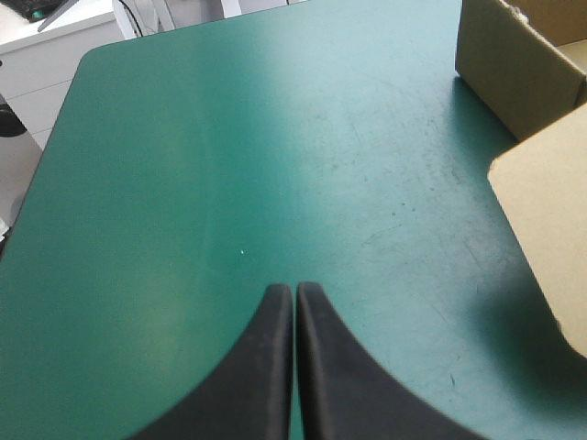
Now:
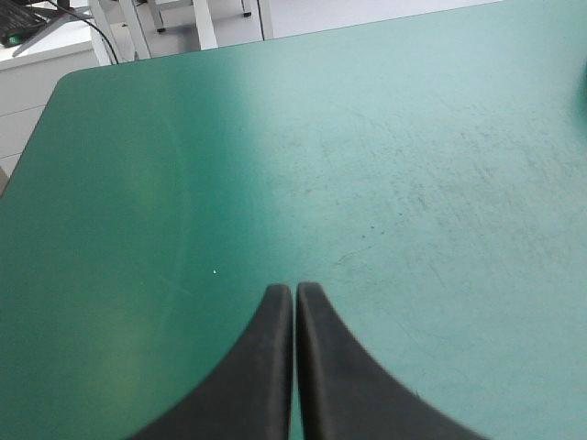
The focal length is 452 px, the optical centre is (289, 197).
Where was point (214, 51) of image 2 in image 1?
[237, 19]
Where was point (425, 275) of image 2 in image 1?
[458, 254]
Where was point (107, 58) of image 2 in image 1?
[130, 27]
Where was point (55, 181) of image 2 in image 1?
[83, 161]
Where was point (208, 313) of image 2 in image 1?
[237, 294]
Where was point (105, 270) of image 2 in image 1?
[135, 251]
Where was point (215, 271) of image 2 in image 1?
[242, 251]
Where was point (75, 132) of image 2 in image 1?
[100, 110]
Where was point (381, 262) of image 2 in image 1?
[412, 241]
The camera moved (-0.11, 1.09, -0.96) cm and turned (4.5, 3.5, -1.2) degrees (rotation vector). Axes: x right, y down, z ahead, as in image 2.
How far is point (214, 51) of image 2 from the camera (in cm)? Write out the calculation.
In image 1: (237, 19)
Lens distortion: small
With the camera's turn undone = (237, 19) rotated by (-4.5, -3.5, 1.2) degrees = (214, 56)
Disparity in y = 56 - 51 = 5 px, too small to triangulate
Depth by eye: about 66.5 cm
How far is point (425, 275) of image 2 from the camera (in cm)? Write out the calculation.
In image 1: (458, 254)
Lens distortion: small
With the camera's turn undone = (458, 254) rotated by (-4.5, -3.5, 1.2) degrees = (428, 292)
Disparity in y = 292 - 275 = 17 px
Pixels from centre = 292 - 197 = 95 px
Depth = (focal length * move down - pixels from centre * move ahead) / disparity = (452 * 1.09 - 95 * (-0.96)) / 17 = (492.68 - (-91.2)) / 17 = 583.88 / 17 = 34.3 cm
